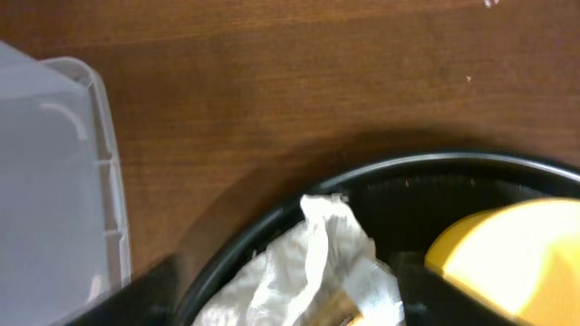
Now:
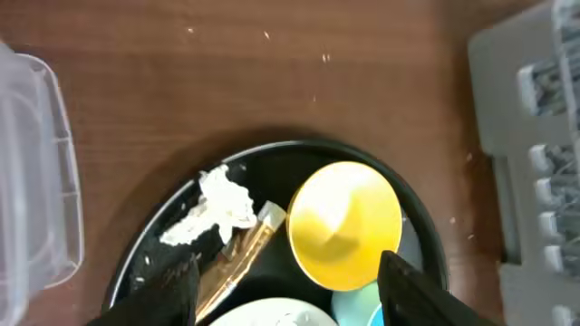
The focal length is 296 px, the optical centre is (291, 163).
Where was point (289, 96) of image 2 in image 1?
[422, 75]
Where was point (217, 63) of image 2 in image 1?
[304, 36]
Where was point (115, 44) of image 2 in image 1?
[168, 29]
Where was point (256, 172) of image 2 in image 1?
[366, 205]
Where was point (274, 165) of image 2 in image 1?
[397, 193]
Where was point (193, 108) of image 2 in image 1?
[269, 107]
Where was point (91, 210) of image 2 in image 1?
[139, 255]
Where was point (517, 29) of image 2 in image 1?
out of view
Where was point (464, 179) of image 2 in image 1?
out of view
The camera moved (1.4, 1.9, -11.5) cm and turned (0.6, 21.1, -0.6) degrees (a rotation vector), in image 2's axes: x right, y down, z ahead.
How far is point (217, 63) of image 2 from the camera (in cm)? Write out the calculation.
In image 1: (304, 36)
Lens distortion: small
Without the rotation = (304, 36) rotated by (-0.6, -21.1, 0.6) degrees = (193, 33)
Disparity in y = 33 - 63 = -30 px
Pixels from centre = 33 - 163 = -130 px
Depth = (focal length · move down - pixels from centre · move ahead) / disparity = (296 · 1.9 - (-130) · (-11.5)) / (-30) = (562.4 - 1495) / (-30) = -932.6 / (-30) = 31.1 cm
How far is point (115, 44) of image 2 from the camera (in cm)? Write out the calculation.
In image 1: (168, 29)
Lens distortion: small
Without the rotation = (168, 29) rotated by (-0.6, -21.1, 0.6) degrees = (12, -6)
Disparity in x = 12 - 115 = -103 px
Pixels from centre = 12 - 291 = -279 px
Depth = (focal length · move right - pixels from centre · move ahead) / disparity = (296 · 1.4 - (-279) · (-11.5)) / (-103) = (414.4 - 3208.5) / (-103) = -2794.1 / (-103) = 27.1 cm
